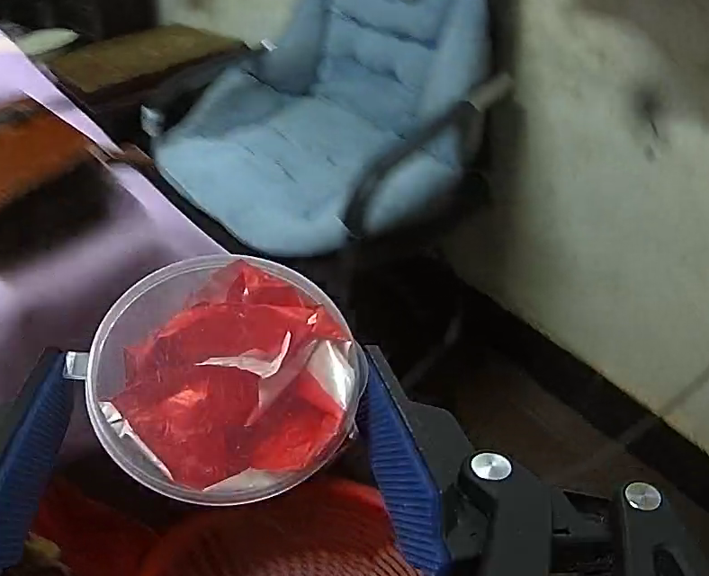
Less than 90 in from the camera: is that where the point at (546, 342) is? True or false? True.
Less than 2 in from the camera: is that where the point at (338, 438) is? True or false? False.
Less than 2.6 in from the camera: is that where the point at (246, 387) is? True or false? False.
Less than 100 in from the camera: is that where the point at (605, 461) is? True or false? True.
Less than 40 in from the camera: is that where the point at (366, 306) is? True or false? False.
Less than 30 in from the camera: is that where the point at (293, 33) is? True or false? False.
